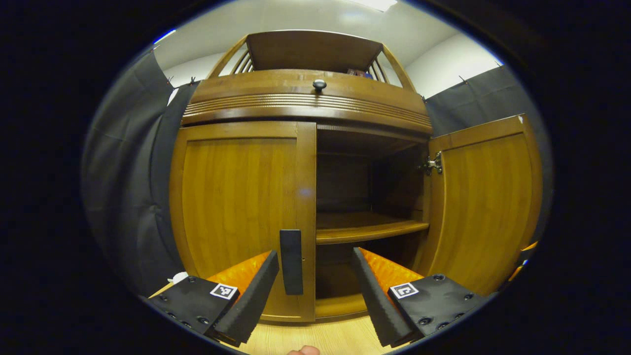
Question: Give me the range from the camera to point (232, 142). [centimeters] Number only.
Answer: 24.0

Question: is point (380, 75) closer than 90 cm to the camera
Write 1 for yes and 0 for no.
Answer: 1

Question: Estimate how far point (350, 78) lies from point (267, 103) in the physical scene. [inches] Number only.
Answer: 7.9

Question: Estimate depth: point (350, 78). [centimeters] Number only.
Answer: 28.3

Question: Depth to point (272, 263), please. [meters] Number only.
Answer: 0.128

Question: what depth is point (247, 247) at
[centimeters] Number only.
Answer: 23.6

